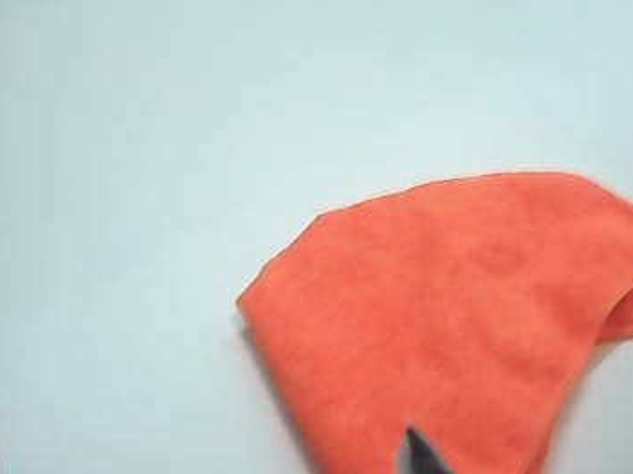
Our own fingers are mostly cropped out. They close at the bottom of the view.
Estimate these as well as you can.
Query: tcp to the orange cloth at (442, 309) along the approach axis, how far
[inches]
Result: 8.8
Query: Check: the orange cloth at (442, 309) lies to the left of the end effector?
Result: Nope.
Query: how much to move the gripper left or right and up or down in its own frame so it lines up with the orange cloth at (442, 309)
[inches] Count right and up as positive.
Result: [3.3, -6.8]
